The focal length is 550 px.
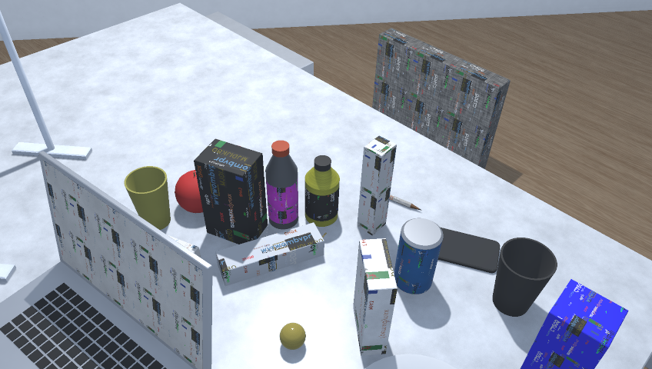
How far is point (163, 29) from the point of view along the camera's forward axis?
5.201 ft

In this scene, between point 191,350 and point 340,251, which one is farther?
point 340,251

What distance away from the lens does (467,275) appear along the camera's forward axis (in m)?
0.95

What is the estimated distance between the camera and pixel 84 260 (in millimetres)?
873

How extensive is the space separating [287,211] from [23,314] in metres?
0.45

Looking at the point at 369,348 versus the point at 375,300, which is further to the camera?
the point at 369,348

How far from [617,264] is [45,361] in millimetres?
947

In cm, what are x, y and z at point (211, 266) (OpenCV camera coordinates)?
(-13.9, 9.9, 66.4)

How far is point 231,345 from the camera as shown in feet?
2.74

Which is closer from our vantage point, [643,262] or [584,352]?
[584,352]

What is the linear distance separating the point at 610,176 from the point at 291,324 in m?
2.18

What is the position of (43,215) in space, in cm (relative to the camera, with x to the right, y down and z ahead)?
(-53.0, 5.8, 102.9)

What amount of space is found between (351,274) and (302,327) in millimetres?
150

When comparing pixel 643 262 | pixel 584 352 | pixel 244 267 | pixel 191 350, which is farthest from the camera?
pixel 643 262

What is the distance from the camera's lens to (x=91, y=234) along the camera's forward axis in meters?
0.82

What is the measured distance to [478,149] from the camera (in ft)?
7.21

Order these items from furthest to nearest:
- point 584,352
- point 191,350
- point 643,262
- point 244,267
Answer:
point 643,262 → point 244,267 → point 191,350 → point 584,352

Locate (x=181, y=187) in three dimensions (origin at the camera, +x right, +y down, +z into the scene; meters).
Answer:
(-0.264, 0.005, 0.998)

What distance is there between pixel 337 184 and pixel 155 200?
31.7cm

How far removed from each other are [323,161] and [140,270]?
355mm

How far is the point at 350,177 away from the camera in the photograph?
3.701 ft

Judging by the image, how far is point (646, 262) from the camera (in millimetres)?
976

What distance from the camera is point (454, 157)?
1181 millimetres
